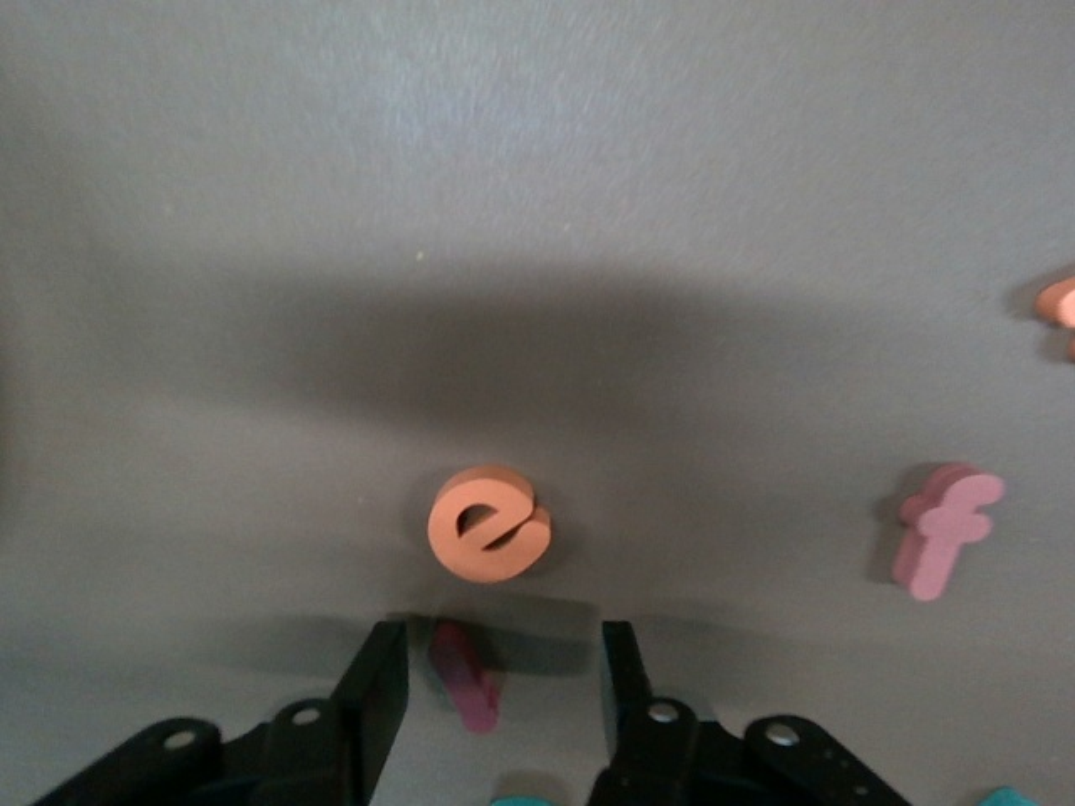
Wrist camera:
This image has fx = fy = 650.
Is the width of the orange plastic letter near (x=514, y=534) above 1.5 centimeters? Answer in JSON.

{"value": true}

